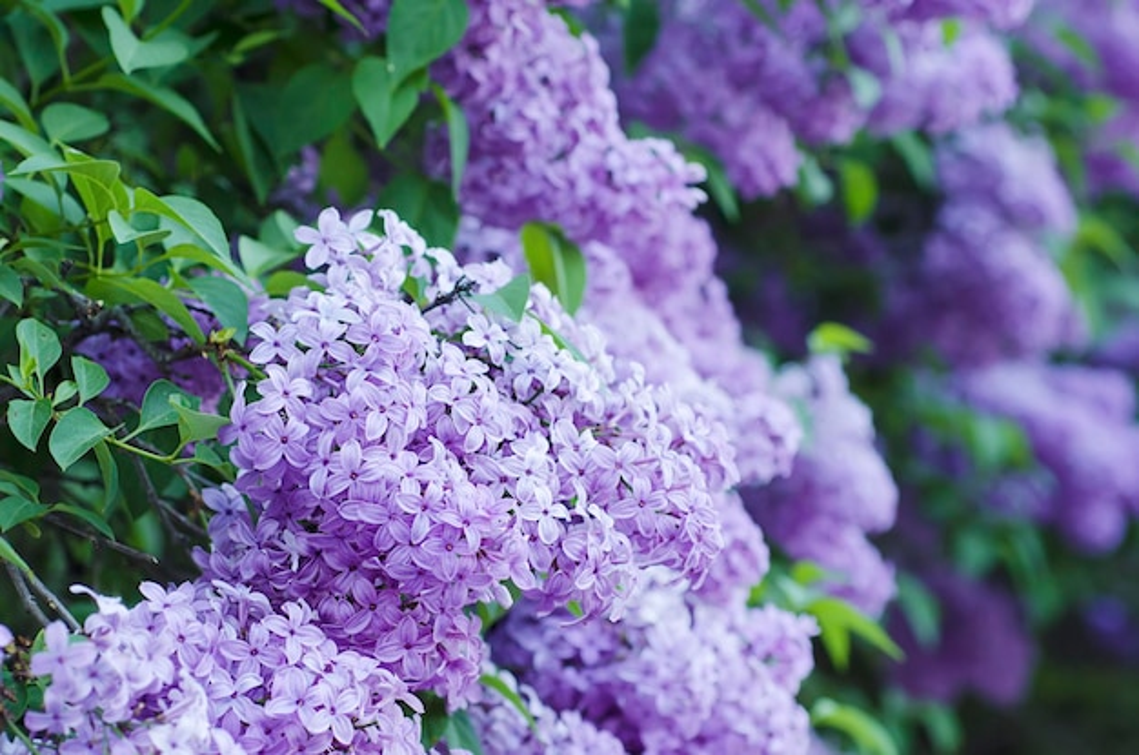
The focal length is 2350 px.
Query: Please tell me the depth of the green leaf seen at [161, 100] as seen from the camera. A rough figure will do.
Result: ~80 centimetres
